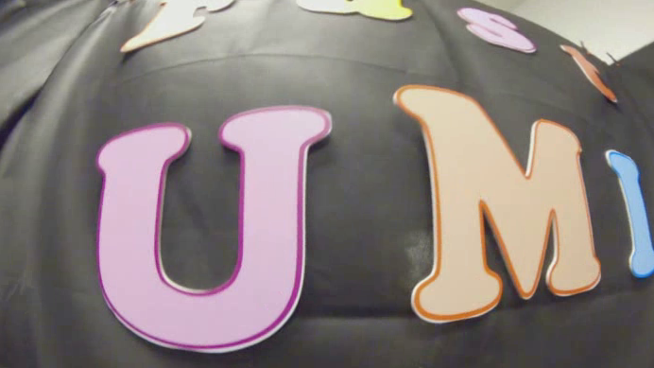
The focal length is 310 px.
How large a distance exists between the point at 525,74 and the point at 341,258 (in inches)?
22.27

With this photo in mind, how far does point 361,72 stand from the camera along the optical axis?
42.9cm

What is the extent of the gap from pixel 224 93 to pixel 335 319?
357 mm

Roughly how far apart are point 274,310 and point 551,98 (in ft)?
2.109

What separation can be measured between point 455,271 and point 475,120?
24.4 centimetres

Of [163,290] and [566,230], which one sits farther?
[566,230]

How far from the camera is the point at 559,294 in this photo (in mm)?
297

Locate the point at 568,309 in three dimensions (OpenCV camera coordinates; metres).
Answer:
(0.329, 0.172, 0.291)

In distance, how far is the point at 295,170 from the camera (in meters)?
0.345

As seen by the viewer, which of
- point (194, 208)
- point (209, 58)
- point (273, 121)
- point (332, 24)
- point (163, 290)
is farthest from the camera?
point (332, 24)

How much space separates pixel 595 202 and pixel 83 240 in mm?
764

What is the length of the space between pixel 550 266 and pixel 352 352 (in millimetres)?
284

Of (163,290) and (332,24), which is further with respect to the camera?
(332,24)

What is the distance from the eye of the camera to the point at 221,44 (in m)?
0.455

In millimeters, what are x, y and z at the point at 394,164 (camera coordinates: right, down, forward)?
(78, -29, 359)

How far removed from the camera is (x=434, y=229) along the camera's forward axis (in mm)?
325

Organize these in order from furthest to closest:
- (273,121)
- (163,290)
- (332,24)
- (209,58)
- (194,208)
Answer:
(332,24)
(209,58)
(273,121)
(194,208)
(163,290)

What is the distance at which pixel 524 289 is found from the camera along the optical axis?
0.969 feet

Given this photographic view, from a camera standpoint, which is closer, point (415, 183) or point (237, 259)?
point (237, 259)

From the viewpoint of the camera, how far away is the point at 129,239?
11.97 inches

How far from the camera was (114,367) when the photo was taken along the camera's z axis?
0.234m

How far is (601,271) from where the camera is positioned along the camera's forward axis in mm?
322

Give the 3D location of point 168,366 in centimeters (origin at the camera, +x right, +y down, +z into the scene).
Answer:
(-17.8, 20.8, 24.4)
